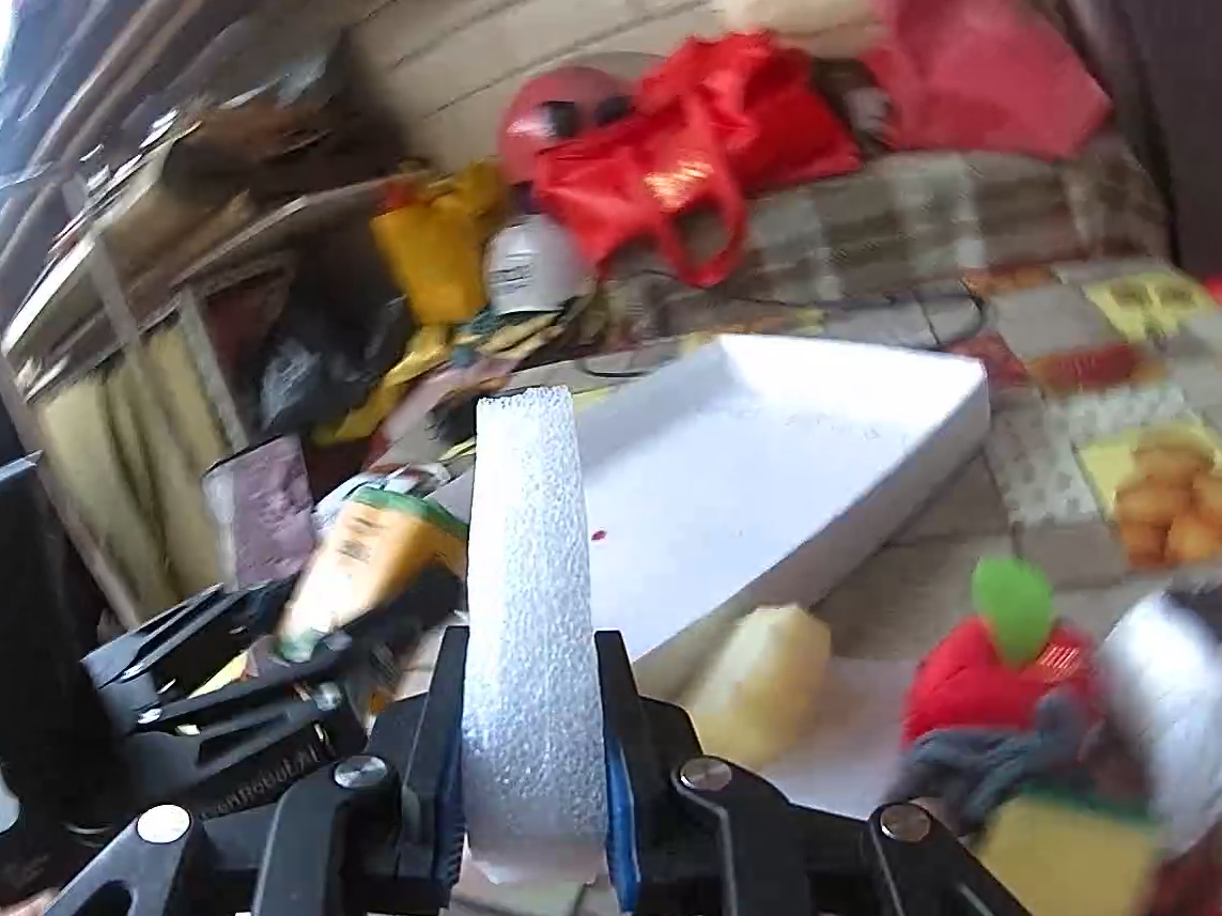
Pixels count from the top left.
<question>Which is horizontally closer to the image's left edge, the pale yellow sponge or the red plush apple?</question>
<answer>the pale yellow sponge</answer>
<question>After turning the printed photo 180 degrees, which side of the pale yellow sponge is the red plush apple on, right or left?</question>
<answer>left</answer>
